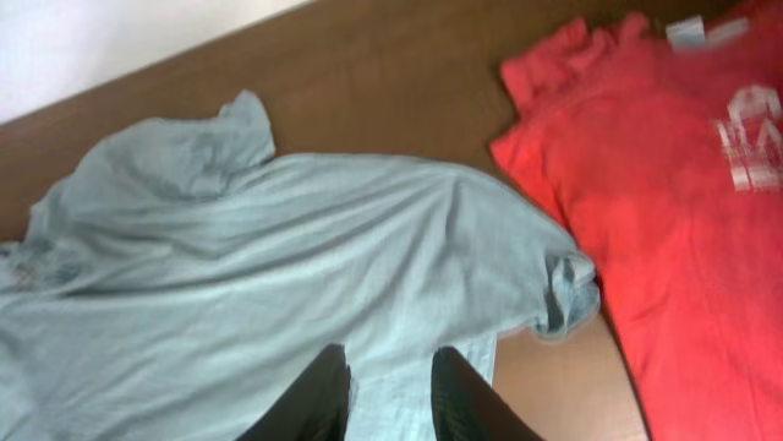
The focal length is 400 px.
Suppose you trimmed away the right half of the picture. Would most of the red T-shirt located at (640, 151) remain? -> no
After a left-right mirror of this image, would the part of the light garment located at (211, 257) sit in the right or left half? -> right
